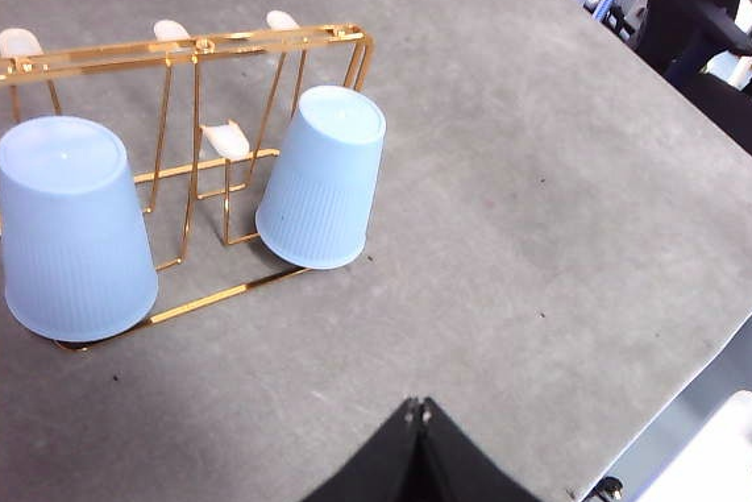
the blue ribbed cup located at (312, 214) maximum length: 13.0 cm
